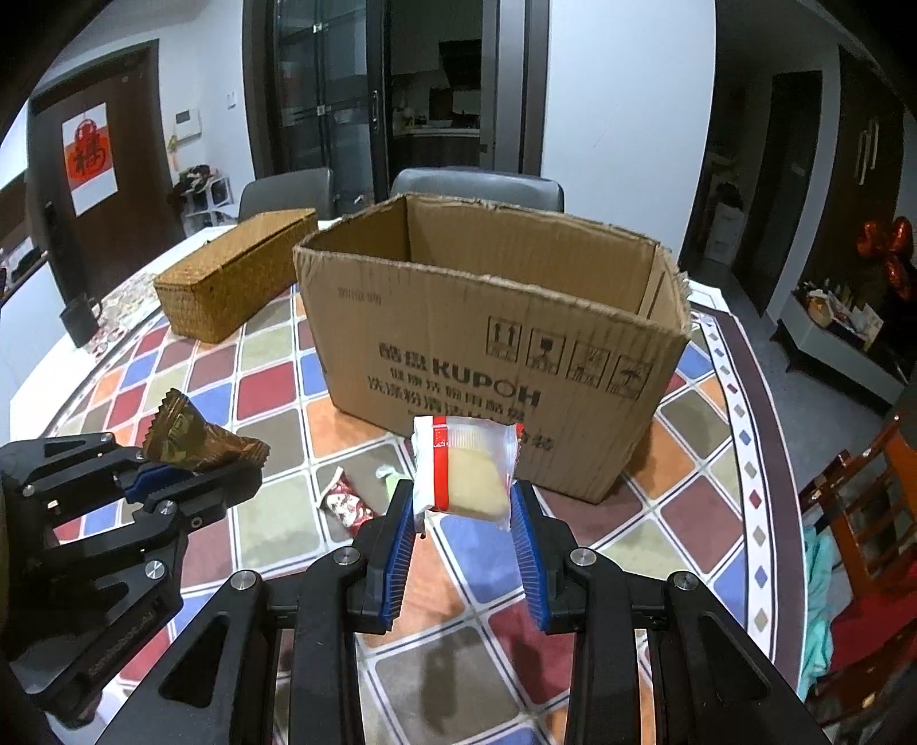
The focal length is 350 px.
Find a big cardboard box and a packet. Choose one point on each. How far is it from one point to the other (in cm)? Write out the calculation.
Big cardboard box: pixel (549, 321), depth: about 15.4 cm
Packet: pixel (466, 459), depth: about 11.6 cm
Gap in the image plane: about 6.6 cm
Depth gap = 15.4 - 11.6 = 3.8 cm
Total distance = sqrt(gap in the image plane^2 + depth gap^2) = sqrt(6.6^2 + 3.8^2) = 7.6 cm
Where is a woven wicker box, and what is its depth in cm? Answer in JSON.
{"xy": [236, 273], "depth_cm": 37.1}
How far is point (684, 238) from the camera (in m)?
1.069
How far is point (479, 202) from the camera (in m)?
0.269
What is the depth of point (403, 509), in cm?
10.0
